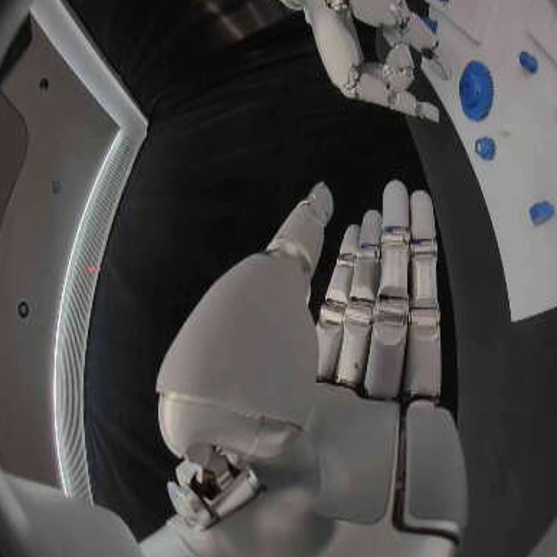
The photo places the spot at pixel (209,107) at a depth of 110.3 centimetres.
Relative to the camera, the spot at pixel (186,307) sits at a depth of 70.3 centimetres.
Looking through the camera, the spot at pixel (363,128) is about 70.3 centimetres away.
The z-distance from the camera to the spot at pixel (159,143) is 114.2 centimetres.
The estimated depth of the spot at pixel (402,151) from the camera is 59.8 centimetres.
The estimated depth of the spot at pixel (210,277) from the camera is 70.6 centimetres.
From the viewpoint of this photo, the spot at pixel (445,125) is 19.9 centimetres away.
